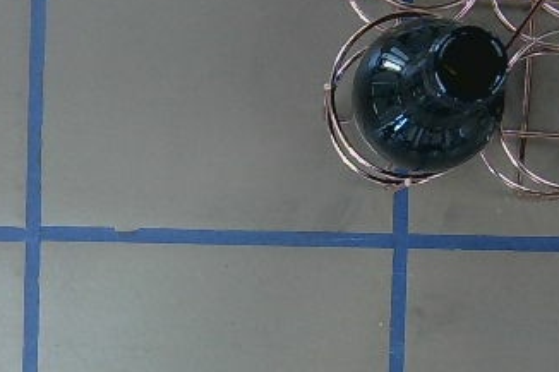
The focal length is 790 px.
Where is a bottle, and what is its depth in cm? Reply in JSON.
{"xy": [431, 78], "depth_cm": 27.4}
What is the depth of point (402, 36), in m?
0.351
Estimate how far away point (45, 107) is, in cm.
52.7
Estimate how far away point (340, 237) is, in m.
0.528
